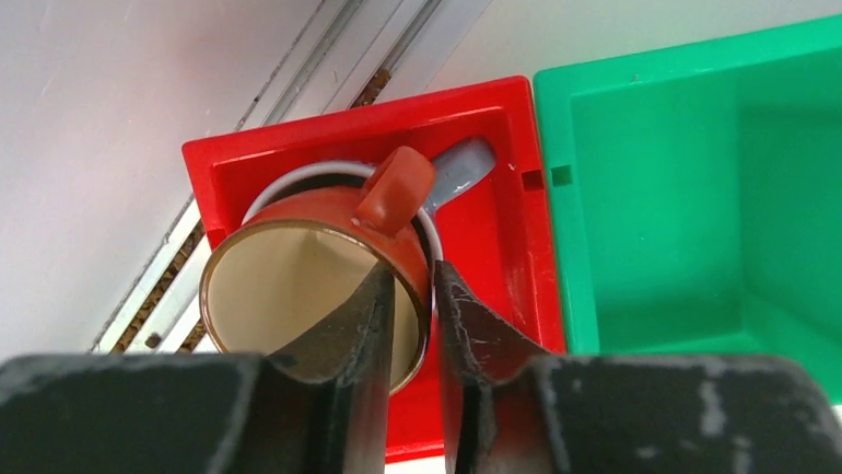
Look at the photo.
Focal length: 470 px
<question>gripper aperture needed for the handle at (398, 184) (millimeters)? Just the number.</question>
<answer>15</answer>
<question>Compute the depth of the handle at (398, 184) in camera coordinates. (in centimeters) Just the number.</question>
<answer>12</answer>
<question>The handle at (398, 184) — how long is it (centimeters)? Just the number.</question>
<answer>2</answer>
